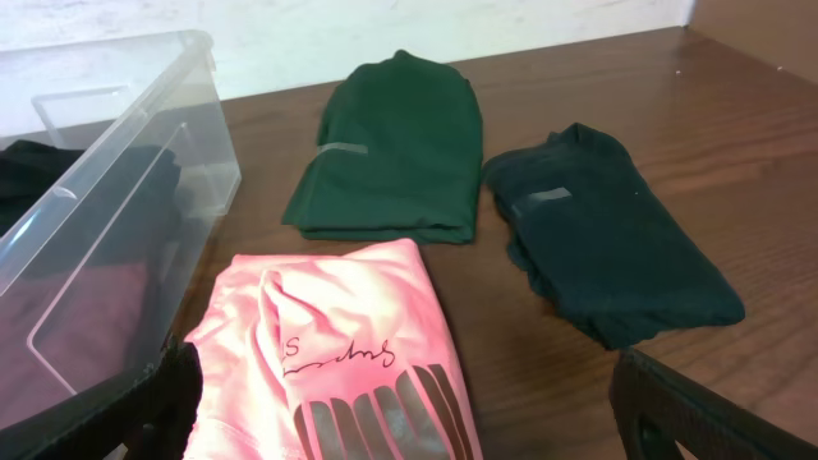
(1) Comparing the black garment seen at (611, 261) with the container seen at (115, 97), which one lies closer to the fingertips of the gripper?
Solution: The black garment.
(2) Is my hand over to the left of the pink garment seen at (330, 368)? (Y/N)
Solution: N.
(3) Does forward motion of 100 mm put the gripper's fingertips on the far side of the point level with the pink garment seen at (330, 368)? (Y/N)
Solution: Y.
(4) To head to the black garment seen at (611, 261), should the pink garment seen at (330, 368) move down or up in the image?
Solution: Up.
